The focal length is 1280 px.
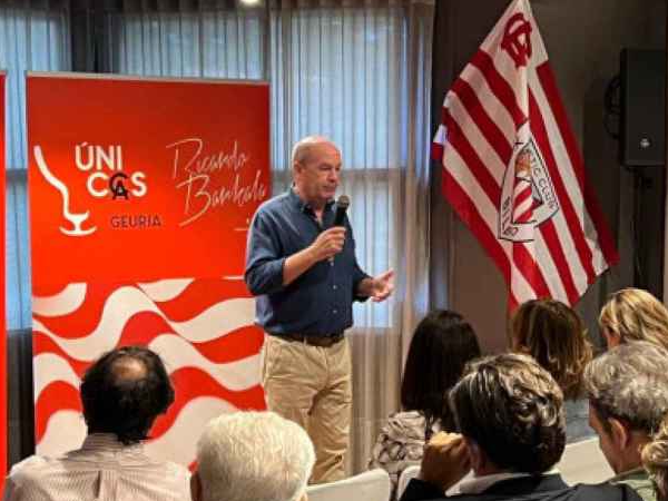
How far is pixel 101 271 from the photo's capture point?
543 centimetres

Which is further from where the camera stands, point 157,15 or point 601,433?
point 157,15

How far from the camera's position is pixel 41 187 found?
17.3 ft

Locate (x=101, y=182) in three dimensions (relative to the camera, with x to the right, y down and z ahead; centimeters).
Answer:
(-97, -29, 541)

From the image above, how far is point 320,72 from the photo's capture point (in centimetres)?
626

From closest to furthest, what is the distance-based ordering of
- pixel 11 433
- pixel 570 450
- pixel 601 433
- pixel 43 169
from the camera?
pixel 601 433 → pixel 570 450 → pixel 43 169 → pixel 11 433

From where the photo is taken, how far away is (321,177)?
4.83 metres

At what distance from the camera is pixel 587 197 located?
5.78 m

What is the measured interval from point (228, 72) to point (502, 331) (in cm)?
191

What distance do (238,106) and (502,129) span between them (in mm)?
1190

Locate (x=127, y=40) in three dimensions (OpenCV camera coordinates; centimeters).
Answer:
(-106, -108, 664)

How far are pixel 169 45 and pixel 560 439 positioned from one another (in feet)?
15.2

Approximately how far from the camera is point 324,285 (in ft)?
15.9

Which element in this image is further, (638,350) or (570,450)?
(570,450)

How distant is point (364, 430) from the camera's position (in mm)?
6212

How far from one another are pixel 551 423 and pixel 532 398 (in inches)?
2.3

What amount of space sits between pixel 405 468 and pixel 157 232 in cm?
261

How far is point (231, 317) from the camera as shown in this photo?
5.79 metres

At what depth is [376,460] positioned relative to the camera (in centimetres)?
330

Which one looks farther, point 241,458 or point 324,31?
point 324,31

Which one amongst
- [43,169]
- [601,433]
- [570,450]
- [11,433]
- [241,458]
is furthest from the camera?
[11,433]

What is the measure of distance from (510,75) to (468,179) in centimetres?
49

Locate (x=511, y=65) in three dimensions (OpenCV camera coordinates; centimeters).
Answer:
(76, -80, 546)
